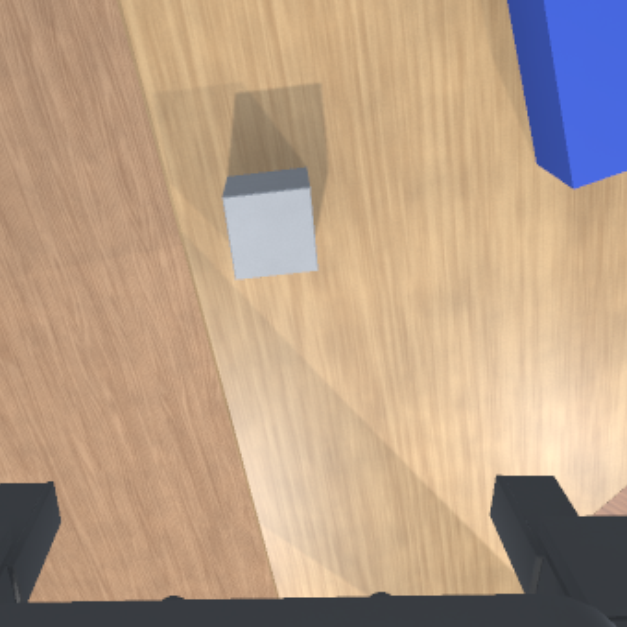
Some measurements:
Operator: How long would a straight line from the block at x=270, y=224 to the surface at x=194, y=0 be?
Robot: 9.4 centimetres
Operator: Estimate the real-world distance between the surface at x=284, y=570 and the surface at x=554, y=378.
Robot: 19.8 centimetres
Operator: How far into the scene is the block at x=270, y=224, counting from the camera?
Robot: 29.6 centimetres
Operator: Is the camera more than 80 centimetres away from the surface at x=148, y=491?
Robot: yes
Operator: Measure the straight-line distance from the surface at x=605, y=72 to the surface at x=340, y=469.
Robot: 23.3 centimetres
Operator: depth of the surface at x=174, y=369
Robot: 136.0 centimetres
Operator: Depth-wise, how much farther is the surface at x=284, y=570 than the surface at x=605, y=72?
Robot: 15.2 centimetres
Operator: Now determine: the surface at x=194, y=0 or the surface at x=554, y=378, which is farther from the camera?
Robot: the surface at x=554, y=378
